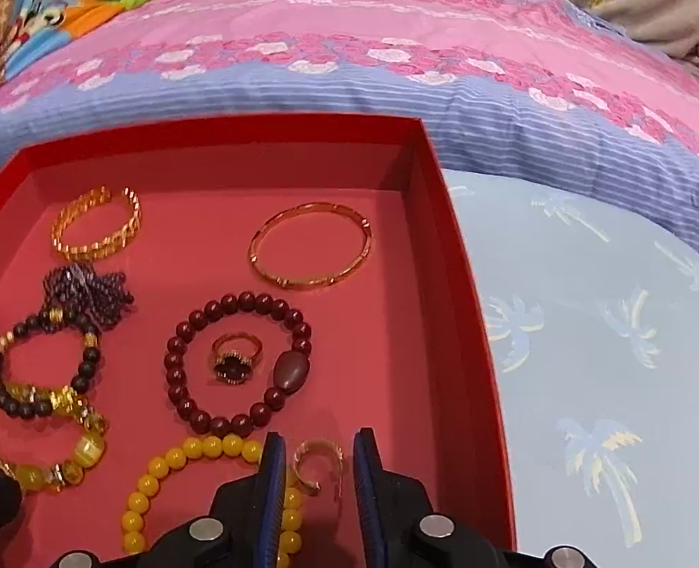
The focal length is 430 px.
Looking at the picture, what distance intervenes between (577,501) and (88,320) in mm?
215

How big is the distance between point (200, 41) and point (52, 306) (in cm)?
33.3

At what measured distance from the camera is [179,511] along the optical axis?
12.1cm

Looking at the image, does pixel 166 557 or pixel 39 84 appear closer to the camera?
pixel 166 557

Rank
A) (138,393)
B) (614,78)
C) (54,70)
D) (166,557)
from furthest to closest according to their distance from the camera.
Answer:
(614,78) > (54,70) > (138,393) > (166,557)

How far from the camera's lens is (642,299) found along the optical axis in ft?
0.655

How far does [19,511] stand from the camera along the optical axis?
0.358ft

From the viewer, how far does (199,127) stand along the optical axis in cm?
21.2

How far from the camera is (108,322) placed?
0.171 meters

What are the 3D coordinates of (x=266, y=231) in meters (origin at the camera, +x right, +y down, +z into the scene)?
(-0.042, -0.027, 0.217)

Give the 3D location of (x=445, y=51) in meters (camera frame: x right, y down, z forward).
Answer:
(0.094, -0.225, 0.365)

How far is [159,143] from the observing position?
0.216 m

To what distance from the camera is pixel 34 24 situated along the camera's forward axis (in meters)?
0.420

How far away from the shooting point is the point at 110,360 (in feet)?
0.528

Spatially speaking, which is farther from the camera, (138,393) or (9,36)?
(9,36)

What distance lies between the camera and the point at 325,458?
13.8 cm

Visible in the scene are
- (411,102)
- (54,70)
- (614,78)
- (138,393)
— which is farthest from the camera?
(614,78)

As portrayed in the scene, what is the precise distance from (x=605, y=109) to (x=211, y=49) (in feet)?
1.191

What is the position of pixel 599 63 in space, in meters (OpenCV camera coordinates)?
(0.345, -0.315, 0.467)

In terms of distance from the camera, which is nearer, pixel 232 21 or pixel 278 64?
pixel 278 64

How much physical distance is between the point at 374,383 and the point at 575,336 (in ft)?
0.322

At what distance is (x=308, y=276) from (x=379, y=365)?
5.6 centimetres

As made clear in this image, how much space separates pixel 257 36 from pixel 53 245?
29.7cm
